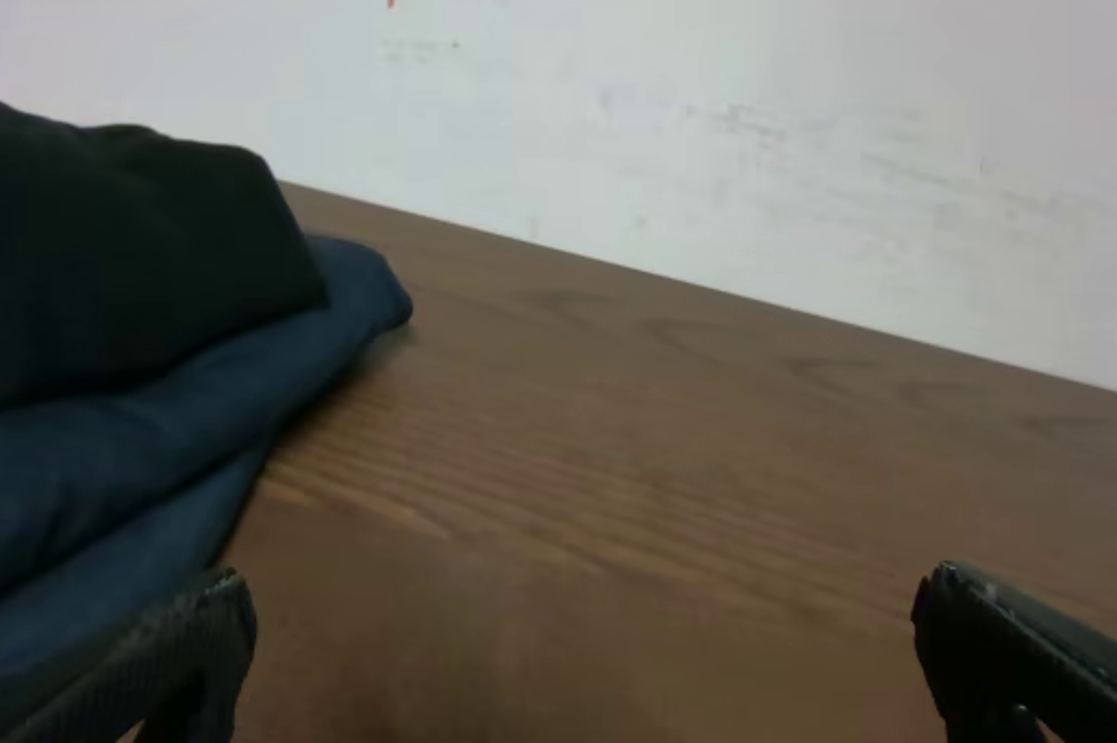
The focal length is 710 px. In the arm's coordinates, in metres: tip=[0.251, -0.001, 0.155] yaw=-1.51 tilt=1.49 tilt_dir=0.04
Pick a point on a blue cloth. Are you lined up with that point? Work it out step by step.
Blue cloth: pixel (64, 502)
Spot straight below the gripper: below the image
Gap right in the image ~ -0.144 m
Gap up in the image ~ 0.104 m
Image right, in the arm's axes = (cos(yaw), sin(yaw)) = (cos(-1.51), sin(-1.51)) = (0.061, -0.998)
Image up, in the arm's axes = (-sin(yaw), cos(yaw)) = (0.998, 0.061)
Move = gap right * image right + gap up * image up = -0.144 * (0.061, -0.998) + 0.104 * (0.998, 0.061) = (0.095, 0.150) m
New position = tip + move = (0.251, -0.001) + (0.095, 0.150) = (0.346, 0.149) m
Length of the move = sqrt(0.095**2 + 0.150**2) = 0.178 m
Lined up (within 0.02 m)? 0.178 >= 0.02, so no
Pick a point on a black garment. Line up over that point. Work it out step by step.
Black garment: pixel (96, 246)
Spot straight below the gripper: below the image
Gap right in the image ~ -0.175 m
Gap up in the image ~ 0.183 m
Image right, in the arm's axes = (cos(yaw), sin(yaw)) = (cos(-1.51), sin(-1.51)) = (0.061, -0.998)
Image up, in the arm's axes = (-sin(yaw), cos(yaw)) = (0.998, 0.061)
Move = gap right * image right + gap up * image up = -0.175 * (0.061, -0.998) + 0.183 * (0.998, 0.061) = (0.172, 0.186) m
New position = tip + move = (0.251, -0.001) + (0.172, 0.186) = (0.423, 0.185) m
Length of the move = sqrt(0.172**2 + 0.186**2) = 0.253 m
Already lined up (within 0.02 m)? 0.253 >= 0.02, so no
